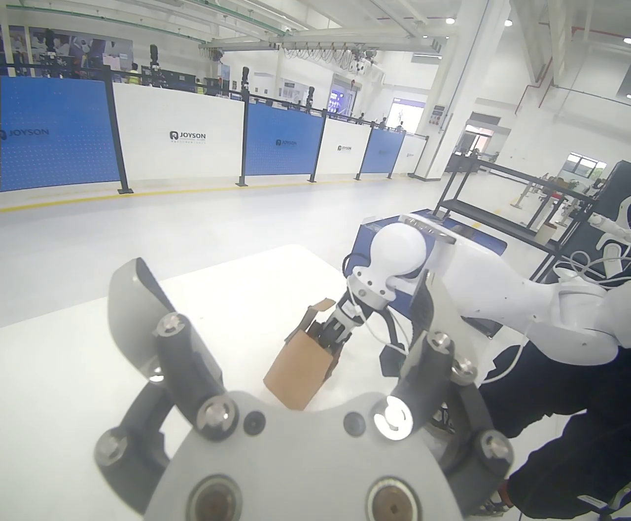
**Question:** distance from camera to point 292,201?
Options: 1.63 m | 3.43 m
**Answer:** 3.43 m

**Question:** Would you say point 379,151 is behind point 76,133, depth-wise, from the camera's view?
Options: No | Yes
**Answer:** Yes

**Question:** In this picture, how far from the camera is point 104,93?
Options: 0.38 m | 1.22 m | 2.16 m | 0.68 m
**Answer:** 2.16 m

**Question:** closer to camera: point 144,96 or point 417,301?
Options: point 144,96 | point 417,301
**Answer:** point 417,301

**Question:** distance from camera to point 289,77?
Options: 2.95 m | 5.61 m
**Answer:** 5.61 m

